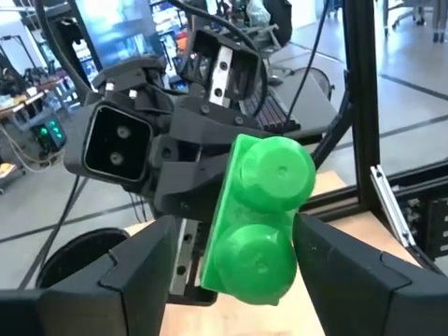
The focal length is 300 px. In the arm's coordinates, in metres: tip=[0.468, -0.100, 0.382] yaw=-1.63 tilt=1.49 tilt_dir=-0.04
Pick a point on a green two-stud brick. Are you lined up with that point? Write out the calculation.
Green two-stud brick: pixel (259, 219)
Going straight down, the gripper lands at: (232, 223)
Offset right in the image ~ 0.010 m
Offset up in the image ~ 0.001 m
Image right, in the arm's axes = (cos(yaw), sin(yaw)) = (cos(-1.63), sin(-1.63)) = (-0.059, -0.998)
Image up, in the arm's axes = (-sin(yaw), cos(yaw)) = (0.998, -0.059)
Move = offset right * image right + offset up * image up = 0.010 * (-0.059, -0.998) + 0.001 * (0.998, -0.059) = (0.000, -0.010) m
New position = tip + move = (0.468, -0.100) + (0.000, -0.010) = (0.468, -0.110) m
Distance to move = sqrt(0.000**2 + (-0.010)**2) = 0.010 m
Lined up (within 0.02 m)? 0.010 < 0.02, so yes
